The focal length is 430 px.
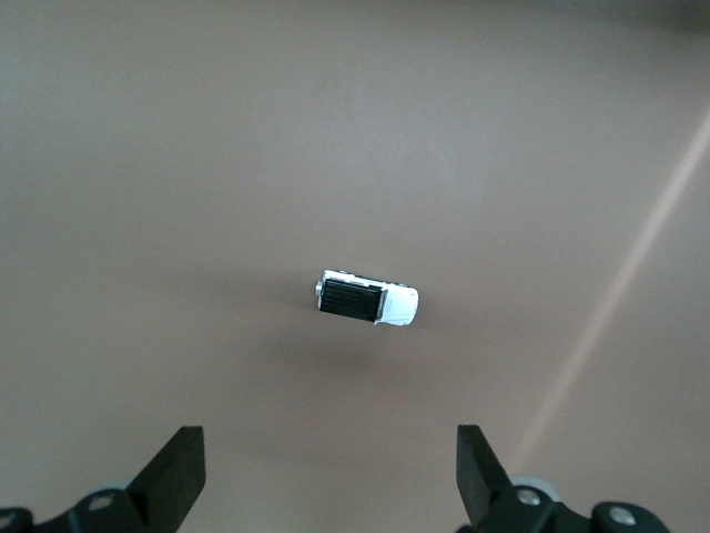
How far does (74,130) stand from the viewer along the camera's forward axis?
0.556 metres

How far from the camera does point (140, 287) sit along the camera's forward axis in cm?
58.4

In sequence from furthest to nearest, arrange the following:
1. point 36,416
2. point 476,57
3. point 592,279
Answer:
point 36,416 → point 592,279 → point 476,57

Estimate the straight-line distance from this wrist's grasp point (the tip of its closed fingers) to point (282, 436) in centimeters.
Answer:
48.7

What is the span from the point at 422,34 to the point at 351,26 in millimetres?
89

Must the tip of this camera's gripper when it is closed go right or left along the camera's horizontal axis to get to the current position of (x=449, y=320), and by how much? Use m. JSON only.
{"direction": "right", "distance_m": 0.134}

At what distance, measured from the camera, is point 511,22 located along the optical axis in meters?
0.525

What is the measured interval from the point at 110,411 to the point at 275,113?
477 millimetres

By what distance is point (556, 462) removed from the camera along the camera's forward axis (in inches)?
23.78

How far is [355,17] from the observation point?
529mm

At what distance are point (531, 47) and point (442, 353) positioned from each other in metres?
0.407

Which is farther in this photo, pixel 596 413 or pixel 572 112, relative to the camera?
pixel 596 413

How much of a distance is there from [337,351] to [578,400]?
1.115ft

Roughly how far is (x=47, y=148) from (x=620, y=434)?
2.853ft

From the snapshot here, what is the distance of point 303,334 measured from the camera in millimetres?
589

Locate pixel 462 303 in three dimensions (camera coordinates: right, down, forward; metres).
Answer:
(0.139, 0.043, 0.577)

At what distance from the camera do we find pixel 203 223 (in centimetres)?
57.1

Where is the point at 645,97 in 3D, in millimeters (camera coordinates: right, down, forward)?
(359, -218, 533)

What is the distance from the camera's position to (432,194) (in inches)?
21.96

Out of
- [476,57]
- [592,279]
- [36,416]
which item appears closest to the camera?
[476,57]

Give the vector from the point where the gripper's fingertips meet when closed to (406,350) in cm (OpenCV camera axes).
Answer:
(7.6, 4.6, 42.4)

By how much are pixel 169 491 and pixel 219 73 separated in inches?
21.17

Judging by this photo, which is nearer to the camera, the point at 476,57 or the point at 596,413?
the point at 476,57

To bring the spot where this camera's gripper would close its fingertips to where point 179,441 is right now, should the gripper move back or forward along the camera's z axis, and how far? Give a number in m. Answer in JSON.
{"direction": "back", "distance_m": 0.019}

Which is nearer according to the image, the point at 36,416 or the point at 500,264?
the point at 500,264

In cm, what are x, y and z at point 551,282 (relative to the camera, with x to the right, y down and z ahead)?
(25.7, 1.5, 56.9)

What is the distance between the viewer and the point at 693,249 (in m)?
0.558
